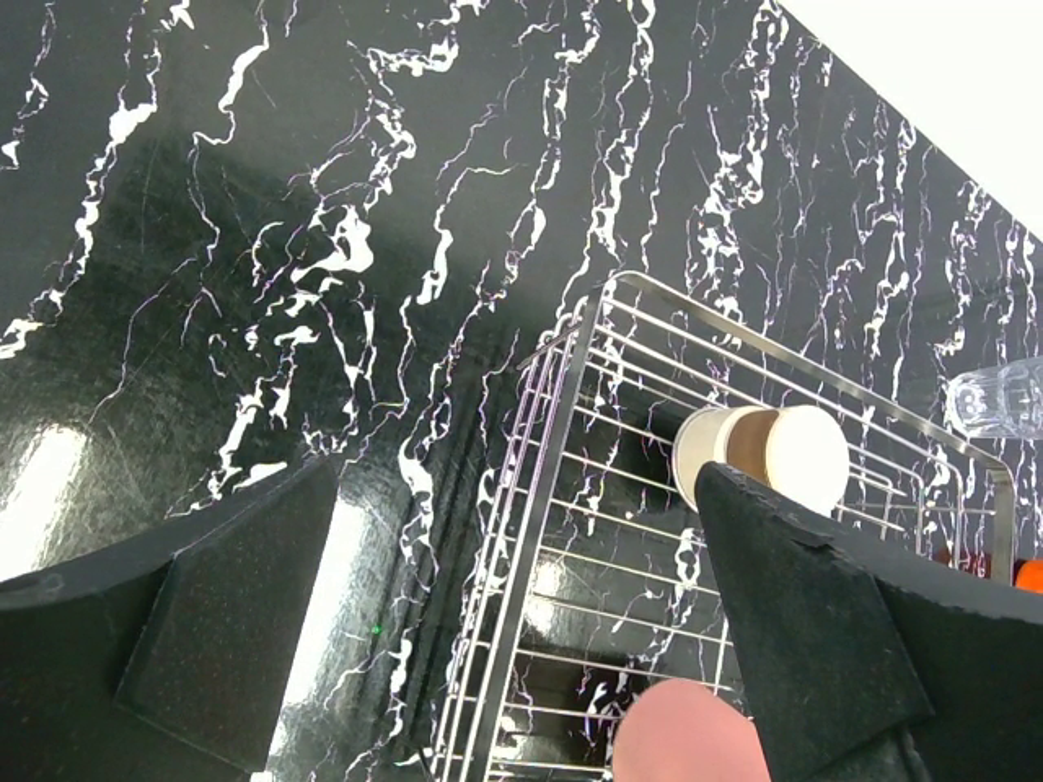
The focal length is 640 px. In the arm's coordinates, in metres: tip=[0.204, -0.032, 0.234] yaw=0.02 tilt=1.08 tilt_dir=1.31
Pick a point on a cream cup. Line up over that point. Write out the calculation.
Cream cup: at (763, 456)
Where the gripper would land: (323, 483)
Offset right in the picture ≈ 0.223 m
Offset up in the picture ≈ 0.019 m
Picture right, in the arm's axes = (cos(yaw), sin(yaw)) = (cos(0.02), sin(0.02)) = (1.000, 0.020)
Picture up, in the arm's axes = (-sin(yaw), cos(yaw)) = (-0.020, 1.000)
Move = offset right · picture right + offset up · picture up = 0.223 · (1.000, 0.020) + 0.019 · (-0.020, 1.000) = (0.223, 0.023) m
Target = tip + move = (0.204, -0.032) + (0.223, 0.023) = (0.427, -0.009) m
Length of the move = √(0.223² + 0.023²) = 0.224 m
Lined up to begin with (within 0.02 m)? 0.224 ≥ 0.02, so no
